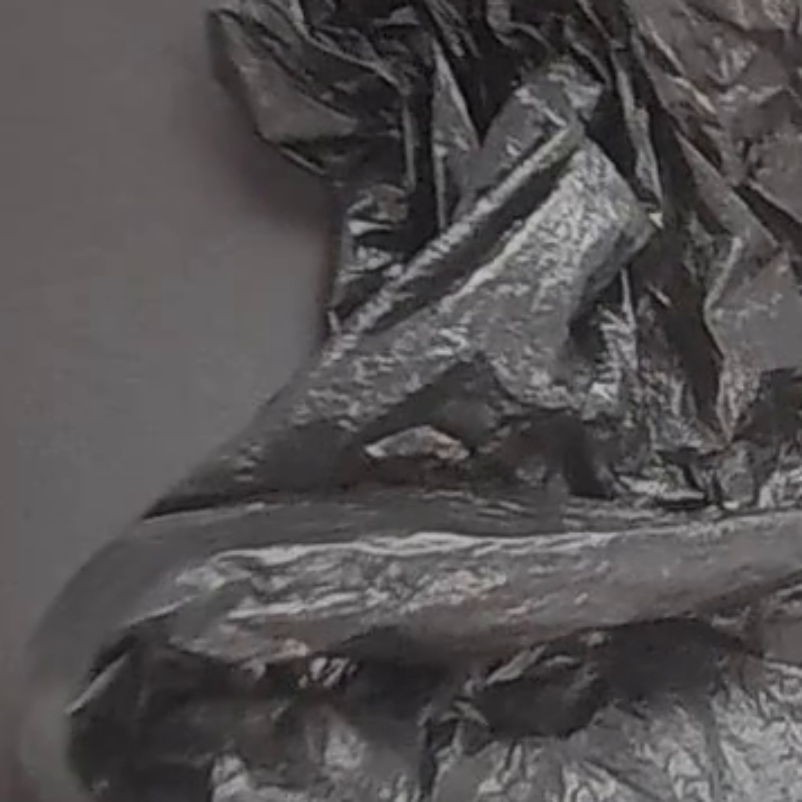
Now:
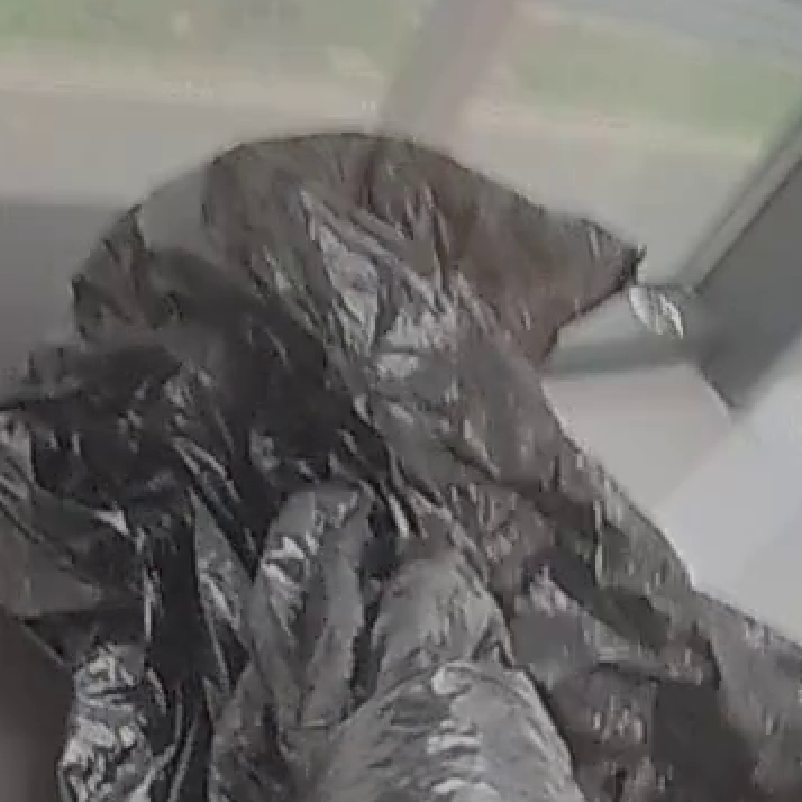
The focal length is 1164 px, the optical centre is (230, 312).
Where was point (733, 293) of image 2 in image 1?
out of view
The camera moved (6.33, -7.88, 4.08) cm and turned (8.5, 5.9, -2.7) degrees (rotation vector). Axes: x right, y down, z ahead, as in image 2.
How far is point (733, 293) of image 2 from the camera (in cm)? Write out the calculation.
Match in image 1: out of view, so can't triangulate
Depth ≈ 127.9 cm
